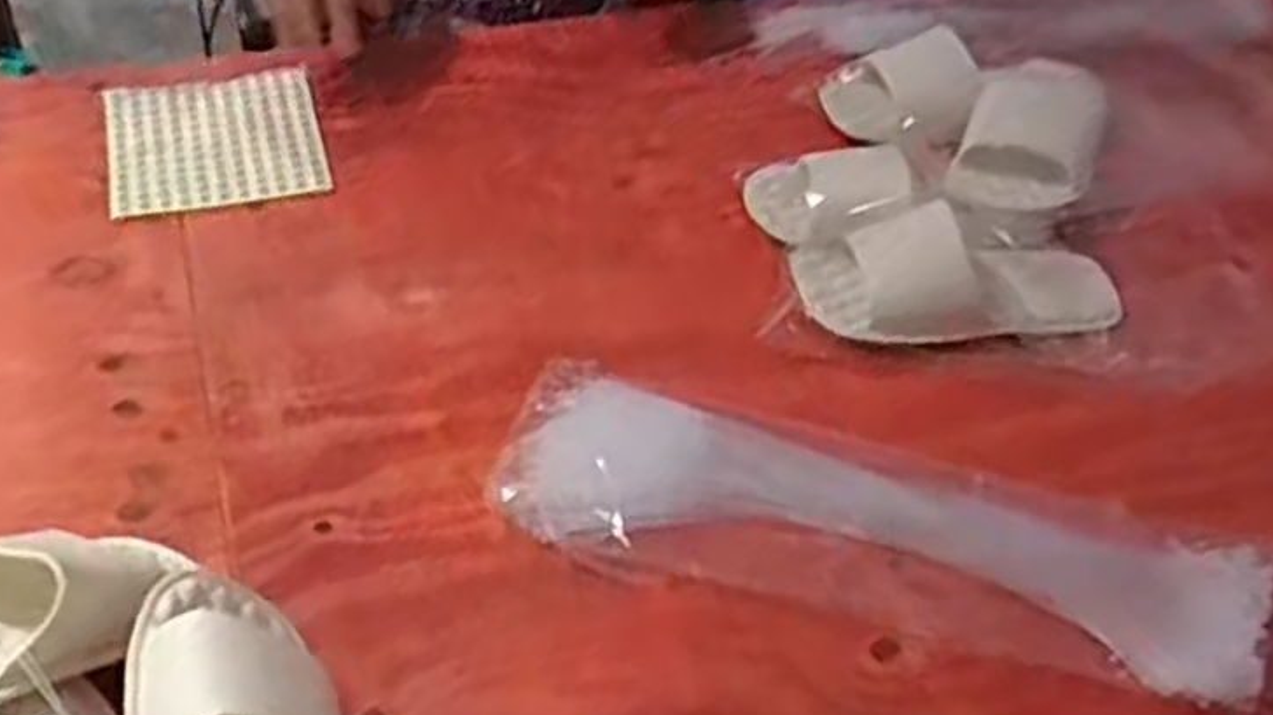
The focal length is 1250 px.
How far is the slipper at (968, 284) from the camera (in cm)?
87.2
